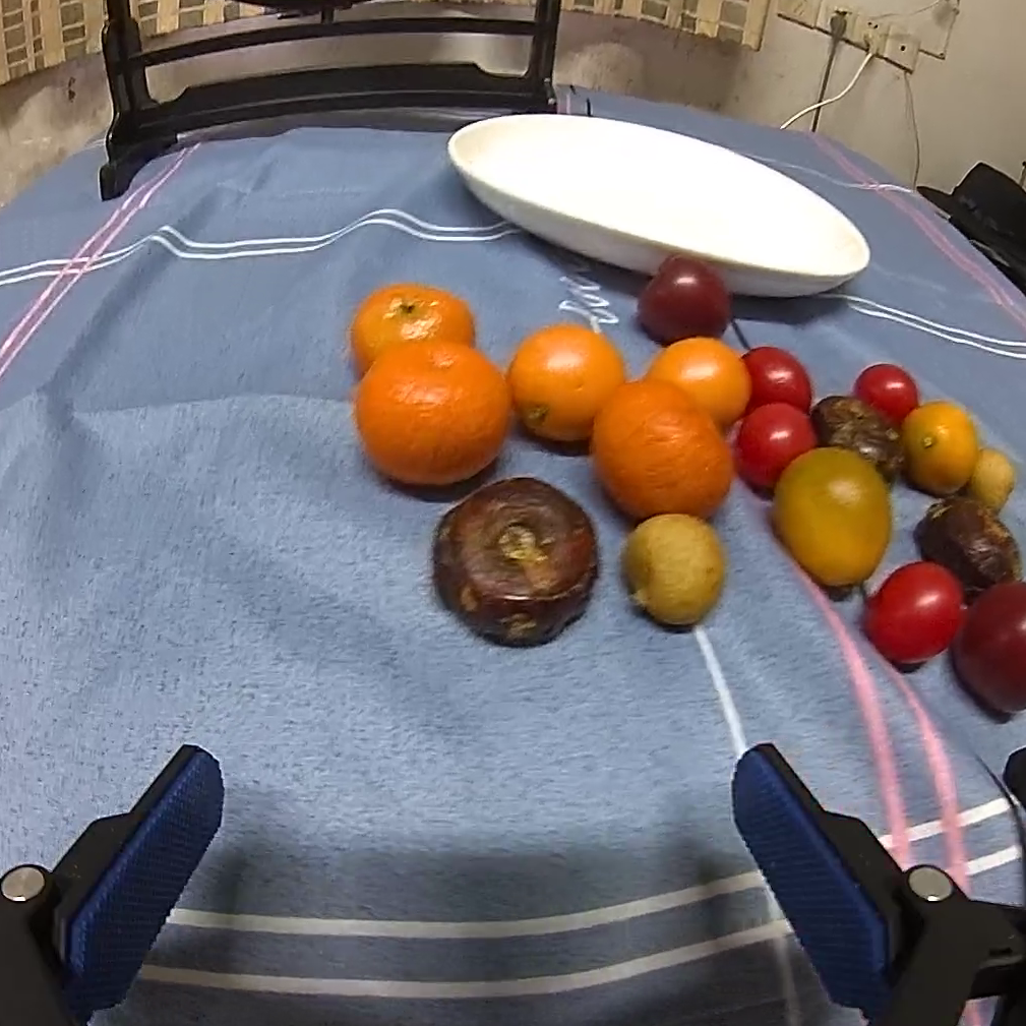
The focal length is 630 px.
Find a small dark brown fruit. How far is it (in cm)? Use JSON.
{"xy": [516, 549], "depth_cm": 14.8}
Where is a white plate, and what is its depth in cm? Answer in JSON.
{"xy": [617, 191], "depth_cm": 33.5}
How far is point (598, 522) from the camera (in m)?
0.18
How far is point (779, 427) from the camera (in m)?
0.18
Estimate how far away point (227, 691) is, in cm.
14.1
